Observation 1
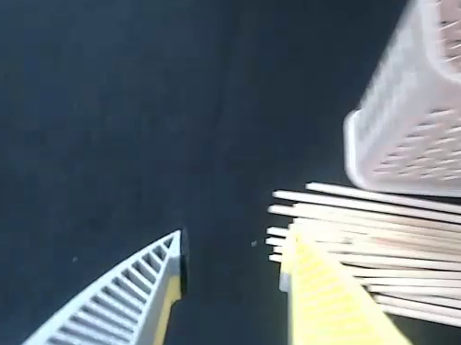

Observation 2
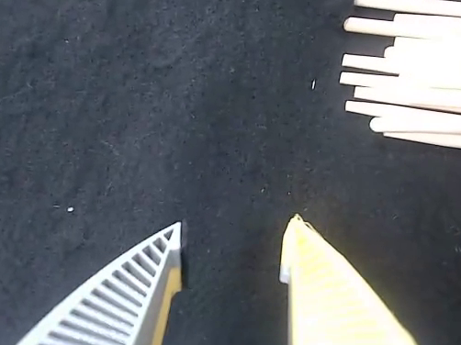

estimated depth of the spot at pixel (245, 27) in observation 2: 7.4 inches
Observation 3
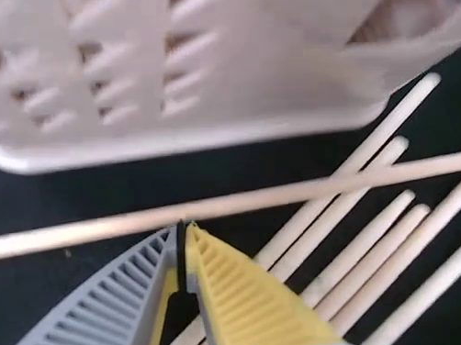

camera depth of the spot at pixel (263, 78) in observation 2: 7.1 inches
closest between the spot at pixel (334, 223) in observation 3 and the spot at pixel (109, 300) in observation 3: the spot at pixel (109, 300) in observation 3
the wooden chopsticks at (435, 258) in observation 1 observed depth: 12.2 inches
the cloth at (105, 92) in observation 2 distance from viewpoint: 7.2 inches
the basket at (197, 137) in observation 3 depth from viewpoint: 5.5 inches
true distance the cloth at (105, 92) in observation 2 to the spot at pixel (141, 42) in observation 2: 1.1 inches
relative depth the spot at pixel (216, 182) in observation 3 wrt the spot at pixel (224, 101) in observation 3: 0.8 inches
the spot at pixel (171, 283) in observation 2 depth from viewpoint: 4.5 inches
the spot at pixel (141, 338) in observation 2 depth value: 3.5 inches
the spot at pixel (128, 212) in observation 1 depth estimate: 12.8 inches
